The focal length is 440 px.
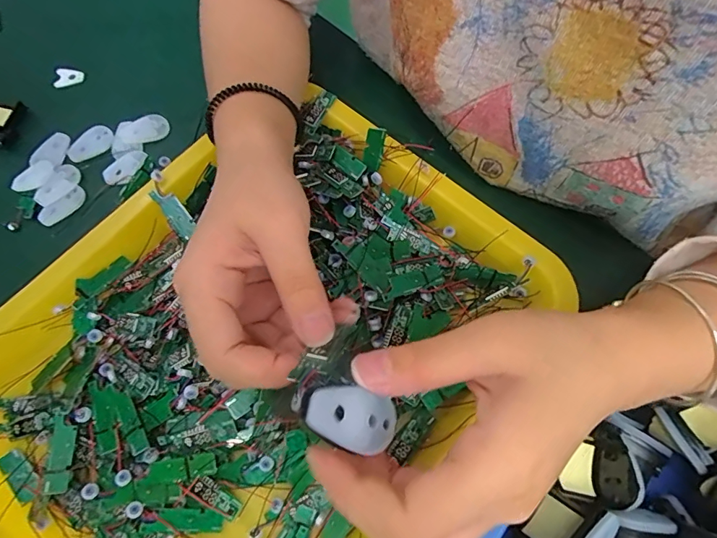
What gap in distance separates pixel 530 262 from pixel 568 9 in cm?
13.3

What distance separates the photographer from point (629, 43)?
188mm

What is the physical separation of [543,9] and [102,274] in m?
0.286

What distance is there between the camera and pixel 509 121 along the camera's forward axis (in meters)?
0.247

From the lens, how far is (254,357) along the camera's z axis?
0.165m

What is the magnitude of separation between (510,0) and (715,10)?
7.8 centimetres

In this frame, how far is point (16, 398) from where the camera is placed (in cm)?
27.1

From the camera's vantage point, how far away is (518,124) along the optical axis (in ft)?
0.803

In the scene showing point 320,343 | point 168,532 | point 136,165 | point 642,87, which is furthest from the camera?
point 136,165

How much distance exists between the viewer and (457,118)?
0.269 metres

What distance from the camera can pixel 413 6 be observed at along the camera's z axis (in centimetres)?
22.9

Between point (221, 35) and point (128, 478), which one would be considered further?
point (221, 35)

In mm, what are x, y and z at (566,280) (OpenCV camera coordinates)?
(124, 7, 261)

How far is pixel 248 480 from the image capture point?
0.811 feet

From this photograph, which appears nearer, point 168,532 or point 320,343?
point 320,343

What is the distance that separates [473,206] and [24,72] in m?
0.437

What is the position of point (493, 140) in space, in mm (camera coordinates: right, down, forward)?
(82, -78, 267)

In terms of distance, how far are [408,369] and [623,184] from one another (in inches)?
6.71

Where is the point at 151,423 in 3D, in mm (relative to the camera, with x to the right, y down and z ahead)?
(-118, 88, 250)

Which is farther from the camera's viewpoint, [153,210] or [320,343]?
[153,210]

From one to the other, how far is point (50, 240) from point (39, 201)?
0.032m

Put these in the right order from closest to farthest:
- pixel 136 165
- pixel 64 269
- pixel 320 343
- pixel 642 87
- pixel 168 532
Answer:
pixel 320 343, pixel 642 87, pixel 168 532, pixel 64 269, pixel 136 165

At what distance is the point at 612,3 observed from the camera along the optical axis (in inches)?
7.12
